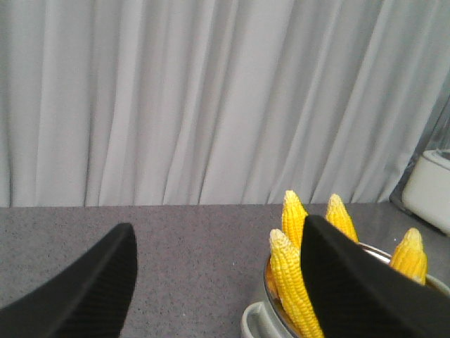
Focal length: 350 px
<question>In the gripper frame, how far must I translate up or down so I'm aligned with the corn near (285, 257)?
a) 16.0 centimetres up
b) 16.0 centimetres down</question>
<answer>b</answer>
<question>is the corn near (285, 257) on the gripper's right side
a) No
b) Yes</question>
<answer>b</answer>
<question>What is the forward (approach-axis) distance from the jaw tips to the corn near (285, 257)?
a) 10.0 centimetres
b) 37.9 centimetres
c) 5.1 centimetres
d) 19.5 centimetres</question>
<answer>d</answer>
